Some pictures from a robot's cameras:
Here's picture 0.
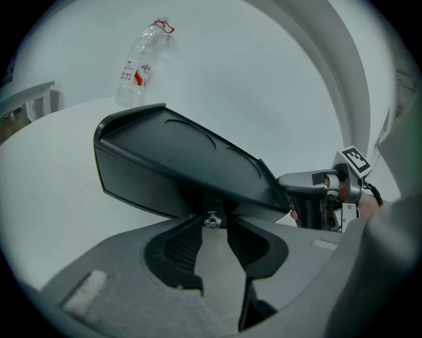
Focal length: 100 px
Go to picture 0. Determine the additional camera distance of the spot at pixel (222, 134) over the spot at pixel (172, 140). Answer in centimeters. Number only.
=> 29.0
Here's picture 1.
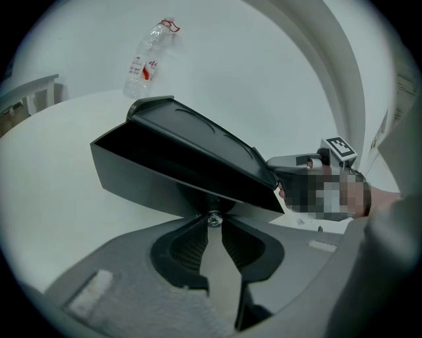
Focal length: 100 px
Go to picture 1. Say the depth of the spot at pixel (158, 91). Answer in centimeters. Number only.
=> 29.0
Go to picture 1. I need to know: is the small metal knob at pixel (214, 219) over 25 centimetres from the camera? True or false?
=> false
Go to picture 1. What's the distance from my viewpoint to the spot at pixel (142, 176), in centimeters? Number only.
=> 8.0
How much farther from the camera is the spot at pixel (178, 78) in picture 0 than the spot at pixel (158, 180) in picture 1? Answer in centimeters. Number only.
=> 16.6
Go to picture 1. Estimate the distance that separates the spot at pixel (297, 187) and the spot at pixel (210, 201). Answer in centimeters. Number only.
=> 16.7
